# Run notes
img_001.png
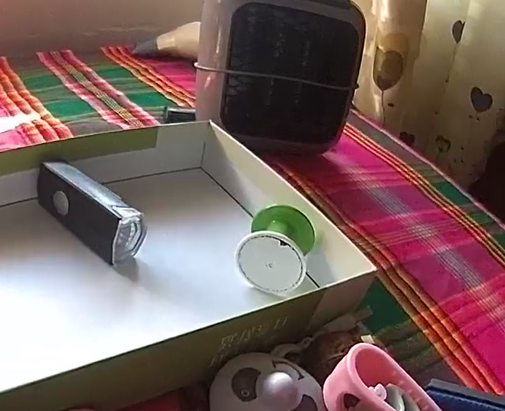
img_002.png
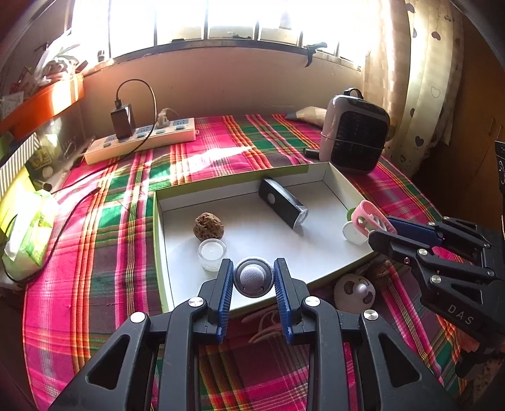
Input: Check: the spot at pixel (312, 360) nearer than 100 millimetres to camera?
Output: yes
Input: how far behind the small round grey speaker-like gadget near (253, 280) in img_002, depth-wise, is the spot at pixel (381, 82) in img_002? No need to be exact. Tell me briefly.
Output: That's about 272 millimetres.
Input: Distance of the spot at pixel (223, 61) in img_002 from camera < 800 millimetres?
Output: yes
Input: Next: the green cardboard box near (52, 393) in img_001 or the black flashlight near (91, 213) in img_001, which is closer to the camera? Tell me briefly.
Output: The green cardboard box, I think.
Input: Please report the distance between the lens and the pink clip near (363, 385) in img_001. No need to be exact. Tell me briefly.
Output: I'd estimate 127 millimetres.
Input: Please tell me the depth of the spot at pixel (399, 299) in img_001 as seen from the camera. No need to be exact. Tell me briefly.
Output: The depth is 259 millimetres.
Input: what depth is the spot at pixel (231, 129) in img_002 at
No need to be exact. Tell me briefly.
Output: I'd estimate 402 millimetres.
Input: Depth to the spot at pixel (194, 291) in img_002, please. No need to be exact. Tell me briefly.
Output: The depth is 162 millimetres.
